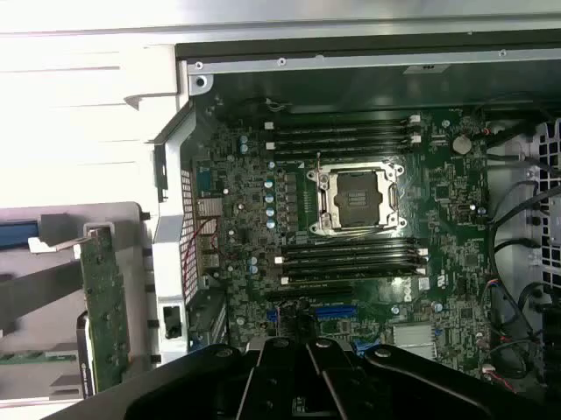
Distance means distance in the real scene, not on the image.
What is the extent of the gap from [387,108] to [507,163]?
0.502ft

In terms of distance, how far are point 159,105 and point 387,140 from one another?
23.8 centimetres

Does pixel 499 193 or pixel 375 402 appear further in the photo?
pixel 499 193

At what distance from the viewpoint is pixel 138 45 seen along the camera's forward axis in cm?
36.7

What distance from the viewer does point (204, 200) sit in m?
0.327

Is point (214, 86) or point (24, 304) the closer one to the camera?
point (214, 86)

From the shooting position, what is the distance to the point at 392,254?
0.361m

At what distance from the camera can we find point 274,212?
356 mm

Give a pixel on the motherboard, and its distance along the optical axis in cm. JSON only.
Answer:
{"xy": [351, 228], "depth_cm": 35.9}

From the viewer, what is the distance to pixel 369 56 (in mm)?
209

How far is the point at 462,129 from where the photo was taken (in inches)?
14.28

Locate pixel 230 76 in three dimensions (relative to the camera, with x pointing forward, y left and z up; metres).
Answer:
(0.213, 0.031, 0.085)

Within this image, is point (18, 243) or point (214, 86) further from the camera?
point (18, 243)

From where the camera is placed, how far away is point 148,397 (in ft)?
0.262

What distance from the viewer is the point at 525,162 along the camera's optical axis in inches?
14.94

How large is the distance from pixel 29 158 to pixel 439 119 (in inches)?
17.37

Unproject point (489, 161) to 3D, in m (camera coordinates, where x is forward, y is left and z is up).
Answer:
(0.377, -0.231, 0.058)

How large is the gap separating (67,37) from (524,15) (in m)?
0.492
